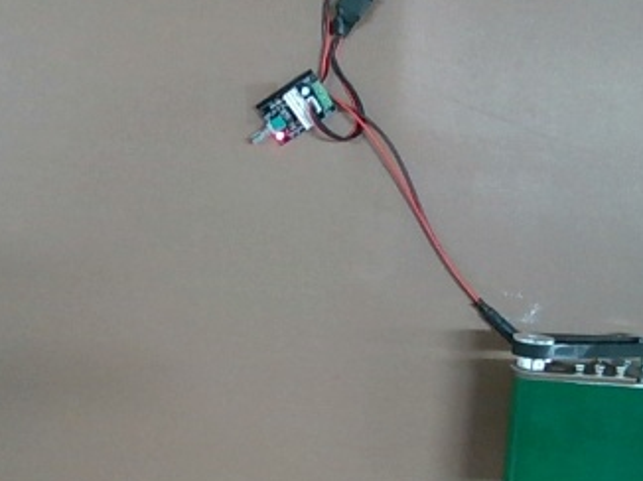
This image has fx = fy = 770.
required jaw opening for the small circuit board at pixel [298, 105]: 3.6 centimeters.
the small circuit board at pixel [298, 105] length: 6.5 centimeters.
